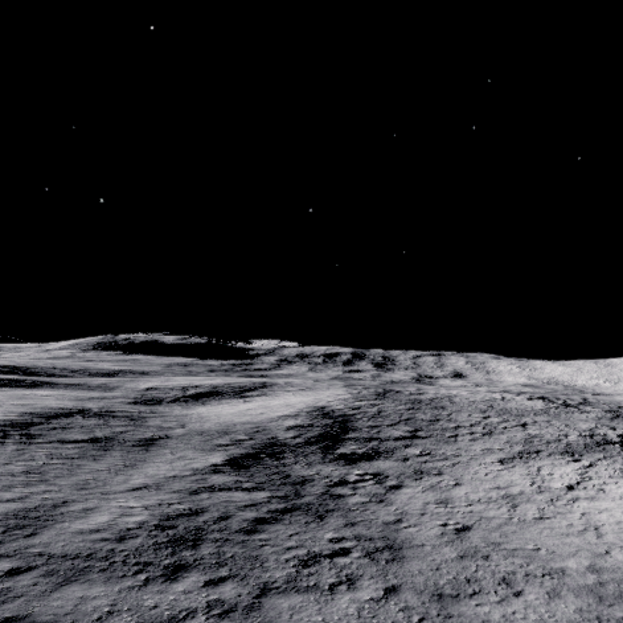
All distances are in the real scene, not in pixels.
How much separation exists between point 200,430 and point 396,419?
49.3 ft

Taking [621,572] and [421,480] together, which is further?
[421,480]

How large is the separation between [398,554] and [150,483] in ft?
31.8

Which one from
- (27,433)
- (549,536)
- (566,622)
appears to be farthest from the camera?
(27,433)

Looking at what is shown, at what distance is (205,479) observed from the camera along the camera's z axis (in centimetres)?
1700

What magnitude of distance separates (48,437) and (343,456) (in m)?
15.3

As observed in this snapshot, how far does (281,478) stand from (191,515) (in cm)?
597

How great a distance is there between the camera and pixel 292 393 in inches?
1810

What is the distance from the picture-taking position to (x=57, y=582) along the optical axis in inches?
324

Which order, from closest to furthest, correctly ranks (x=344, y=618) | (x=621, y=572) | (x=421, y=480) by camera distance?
(x=344, y=618) → (x=621, y=572) → (x=421, y=480)

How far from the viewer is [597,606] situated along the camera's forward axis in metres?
9.67

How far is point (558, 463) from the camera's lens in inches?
934

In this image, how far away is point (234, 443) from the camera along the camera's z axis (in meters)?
23.4

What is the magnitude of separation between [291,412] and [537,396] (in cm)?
3808

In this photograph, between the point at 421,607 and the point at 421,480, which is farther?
the point at 421,480

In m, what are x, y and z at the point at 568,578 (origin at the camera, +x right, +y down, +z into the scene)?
(6.81, 7.21, 10.96)

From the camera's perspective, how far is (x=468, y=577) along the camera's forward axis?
10675 millimetres

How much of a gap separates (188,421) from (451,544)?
2076 cm

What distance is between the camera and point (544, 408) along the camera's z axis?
42364 mm

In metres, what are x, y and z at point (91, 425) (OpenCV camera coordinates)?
(-13.10, 7.01, 24.41)

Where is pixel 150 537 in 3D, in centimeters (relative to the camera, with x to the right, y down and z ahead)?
(-437, 622, 1092)

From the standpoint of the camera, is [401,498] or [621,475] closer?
[401,498]

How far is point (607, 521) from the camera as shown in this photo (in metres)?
15.6
